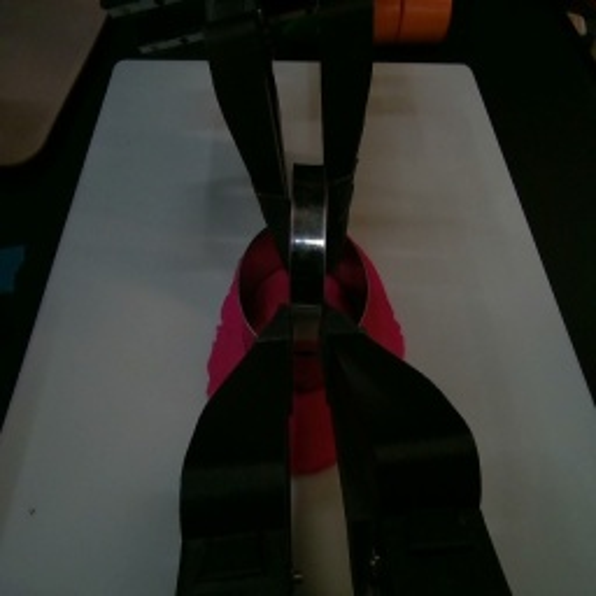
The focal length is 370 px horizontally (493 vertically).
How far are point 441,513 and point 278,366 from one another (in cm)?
5.6

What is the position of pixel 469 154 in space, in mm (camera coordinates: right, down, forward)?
(110, -70, 233)

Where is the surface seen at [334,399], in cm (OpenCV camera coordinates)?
(1.1, 2.4, 11.6)

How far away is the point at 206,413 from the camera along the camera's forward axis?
0.091 m

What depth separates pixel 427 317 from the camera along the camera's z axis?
0.189m

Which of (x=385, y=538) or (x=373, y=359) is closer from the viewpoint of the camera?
(x=385, y=538)

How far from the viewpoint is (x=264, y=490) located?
0.232 ft

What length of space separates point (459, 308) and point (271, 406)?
0.136 metres

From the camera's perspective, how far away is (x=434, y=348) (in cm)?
18.3

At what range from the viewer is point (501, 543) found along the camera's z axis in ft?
0.494

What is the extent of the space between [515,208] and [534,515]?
132 mm

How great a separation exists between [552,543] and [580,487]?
0.081 ft

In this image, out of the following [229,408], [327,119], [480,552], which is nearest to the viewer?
[480,552]

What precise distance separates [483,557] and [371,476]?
23mm

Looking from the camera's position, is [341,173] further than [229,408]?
Yes

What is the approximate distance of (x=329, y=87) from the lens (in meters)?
0.144

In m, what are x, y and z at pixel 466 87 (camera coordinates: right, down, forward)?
(0.120, -0.113, 0.256)

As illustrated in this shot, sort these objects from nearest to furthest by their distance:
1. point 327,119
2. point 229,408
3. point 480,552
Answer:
1. point 480,552
2. point 229,408
3. point 327,119

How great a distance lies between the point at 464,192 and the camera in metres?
0.221

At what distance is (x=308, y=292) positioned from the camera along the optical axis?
130mm

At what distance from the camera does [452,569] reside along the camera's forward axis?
6.5cm
